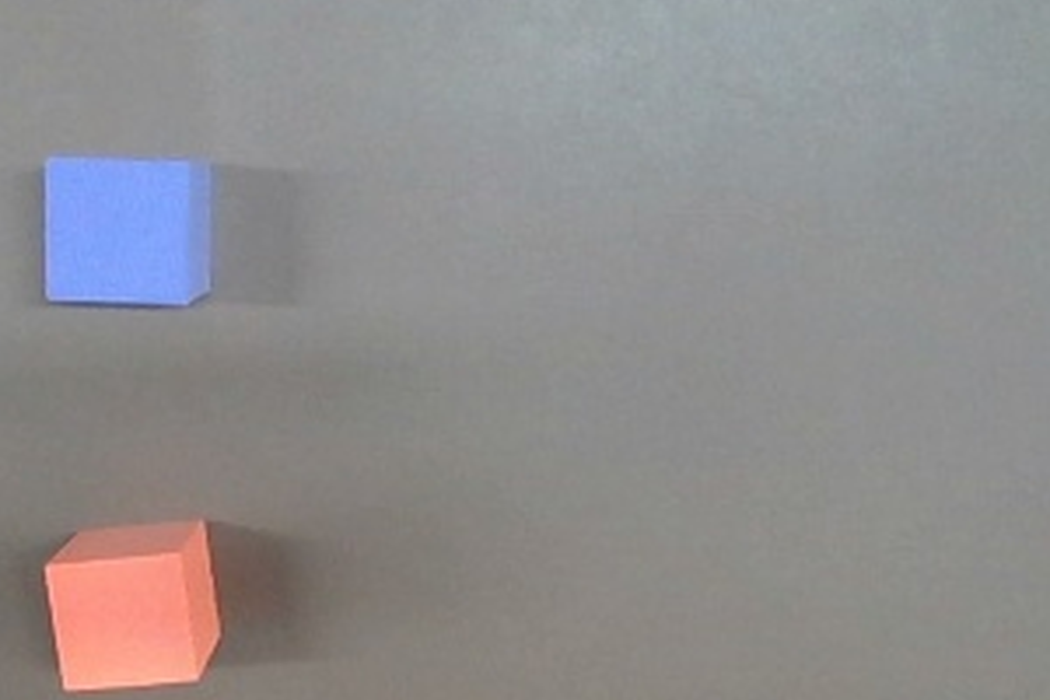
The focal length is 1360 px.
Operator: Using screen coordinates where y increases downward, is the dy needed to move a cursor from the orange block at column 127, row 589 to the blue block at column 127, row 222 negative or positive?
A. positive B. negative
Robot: B.
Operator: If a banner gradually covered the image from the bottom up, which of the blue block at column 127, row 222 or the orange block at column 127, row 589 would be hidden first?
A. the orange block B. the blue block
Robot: A.
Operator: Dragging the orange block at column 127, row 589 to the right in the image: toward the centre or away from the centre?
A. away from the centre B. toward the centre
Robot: B.
